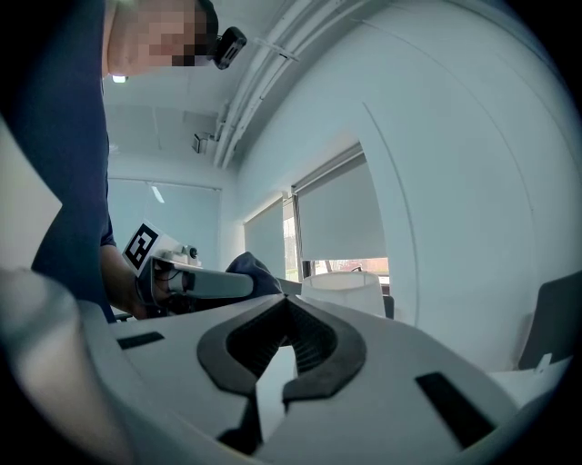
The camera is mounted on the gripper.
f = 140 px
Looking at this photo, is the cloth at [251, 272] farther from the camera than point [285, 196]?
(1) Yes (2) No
2

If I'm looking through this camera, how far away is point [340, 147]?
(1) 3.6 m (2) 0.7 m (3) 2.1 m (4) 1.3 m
2

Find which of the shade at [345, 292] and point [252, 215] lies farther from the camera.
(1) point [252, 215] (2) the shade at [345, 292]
1

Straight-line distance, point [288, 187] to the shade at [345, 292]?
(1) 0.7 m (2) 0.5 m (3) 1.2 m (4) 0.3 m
3

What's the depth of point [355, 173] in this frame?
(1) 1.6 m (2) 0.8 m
2

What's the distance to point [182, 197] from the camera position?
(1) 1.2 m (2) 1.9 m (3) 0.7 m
2

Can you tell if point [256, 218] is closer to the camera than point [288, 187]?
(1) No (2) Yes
1

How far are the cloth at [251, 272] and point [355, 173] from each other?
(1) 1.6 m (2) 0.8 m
2

